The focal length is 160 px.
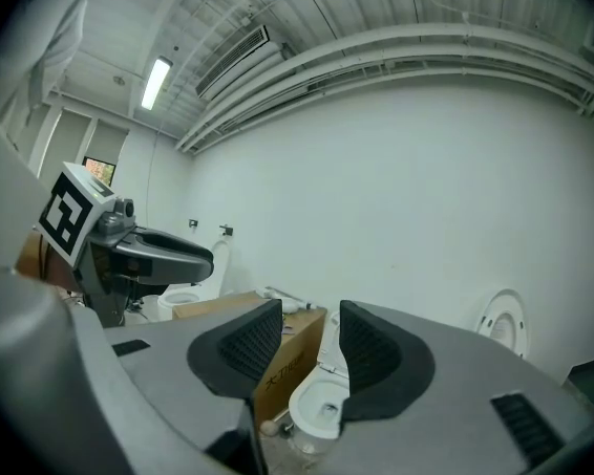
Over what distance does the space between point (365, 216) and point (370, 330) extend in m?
1.029

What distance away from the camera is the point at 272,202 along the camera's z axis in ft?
4.895

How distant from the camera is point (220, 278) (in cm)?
138.7

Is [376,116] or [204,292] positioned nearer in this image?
[376,116]

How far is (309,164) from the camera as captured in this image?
1.295 metres

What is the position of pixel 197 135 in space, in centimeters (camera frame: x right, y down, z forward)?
(-178.3, -174.3, 225.1)

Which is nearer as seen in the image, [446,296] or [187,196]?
[446,296]

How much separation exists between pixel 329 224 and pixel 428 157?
0.843 metres

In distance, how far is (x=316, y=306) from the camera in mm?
1095

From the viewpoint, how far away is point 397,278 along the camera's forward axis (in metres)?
0.850

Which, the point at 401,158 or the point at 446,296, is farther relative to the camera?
the point at 401,158

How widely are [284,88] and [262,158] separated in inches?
30.63

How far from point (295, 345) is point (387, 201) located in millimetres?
1026

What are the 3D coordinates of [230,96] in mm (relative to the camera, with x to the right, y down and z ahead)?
(-788, -1557, 1346)

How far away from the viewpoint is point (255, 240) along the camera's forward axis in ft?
5.139

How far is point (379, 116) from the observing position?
959 millimetres

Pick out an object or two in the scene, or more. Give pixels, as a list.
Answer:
- bowl [314,407]

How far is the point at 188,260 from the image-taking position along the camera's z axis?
15.6cm
